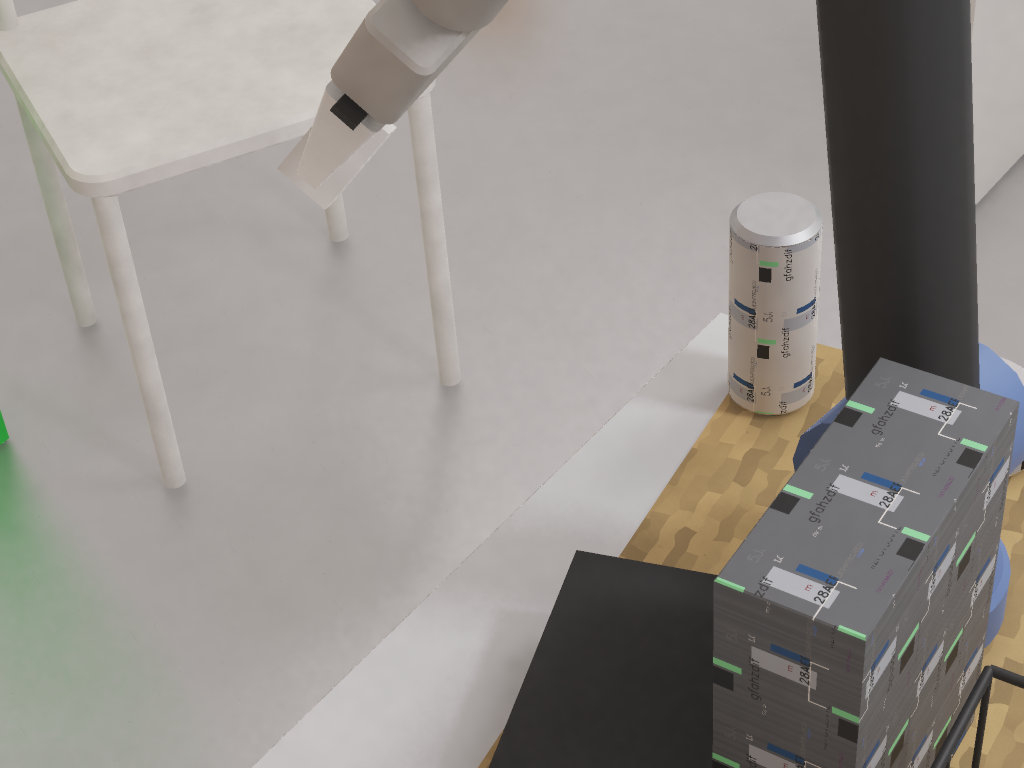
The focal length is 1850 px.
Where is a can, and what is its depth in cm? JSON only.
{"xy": [773, 302], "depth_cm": 106.8}
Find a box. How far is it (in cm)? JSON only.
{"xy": [866, 583], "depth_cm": 72.5}
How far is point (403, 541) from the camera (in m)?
2.187
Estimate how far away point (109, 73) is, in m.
2.162
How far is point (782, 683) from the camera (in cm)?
74.6
